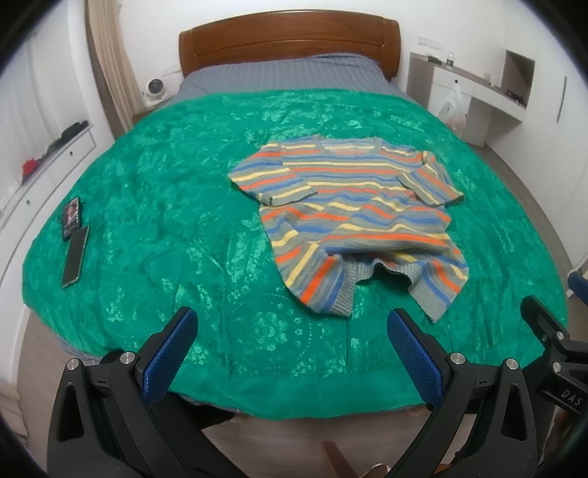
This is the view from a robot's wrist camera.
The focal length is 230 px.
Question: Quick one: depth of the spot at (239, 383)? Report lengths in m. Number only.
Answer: 0.217

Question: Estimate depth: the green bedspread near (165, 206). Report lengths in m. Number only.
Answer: 0.379

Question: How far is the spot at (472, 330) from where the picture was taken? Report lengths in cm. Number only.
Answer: 21.5

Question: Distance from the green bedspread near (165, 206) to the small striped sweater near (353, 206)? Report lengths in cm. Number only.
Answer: 33.3

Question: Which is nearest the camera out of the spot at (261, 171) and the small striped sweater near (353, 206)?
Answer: small striped sweater near (353, 206)

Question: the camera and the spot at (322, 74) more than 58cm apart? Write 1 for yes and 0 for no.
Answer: 1

